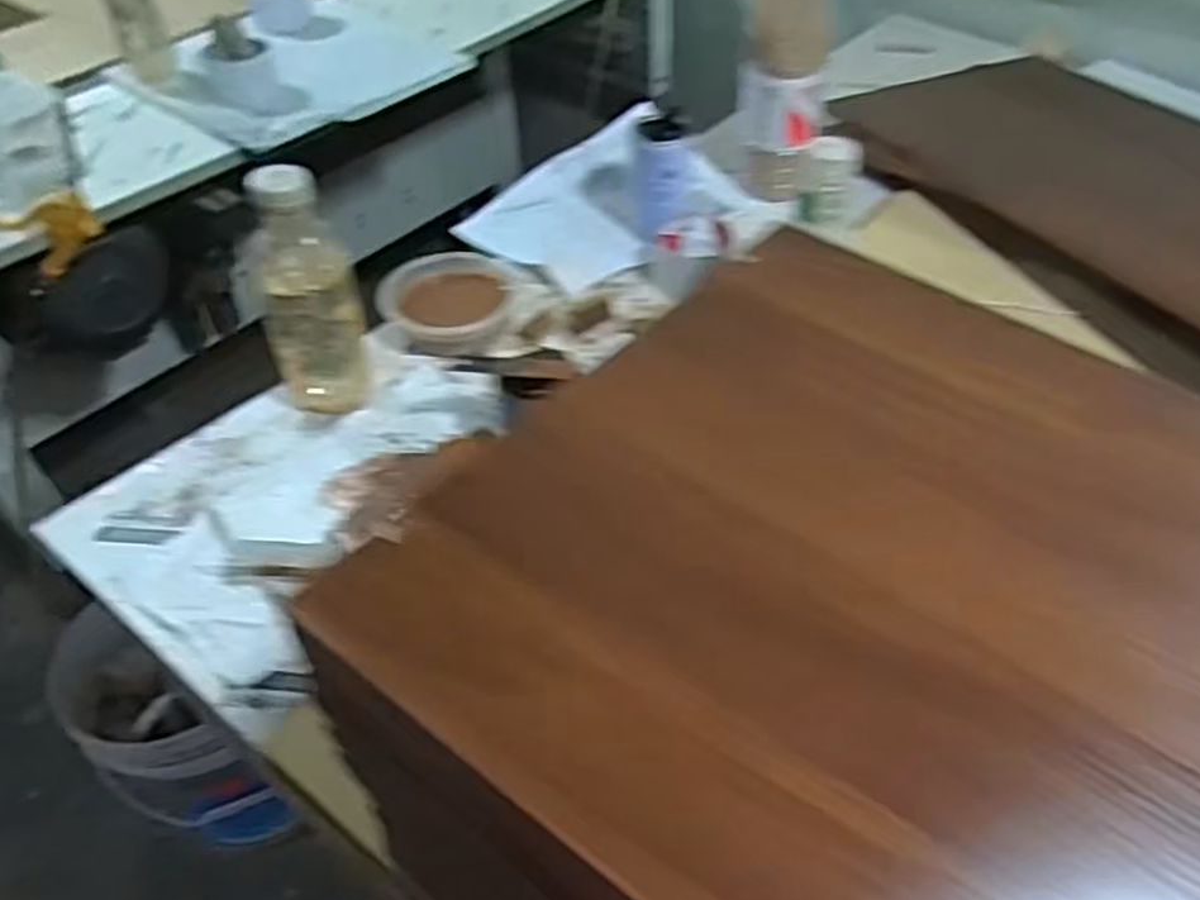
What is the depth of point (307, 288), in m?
0.699
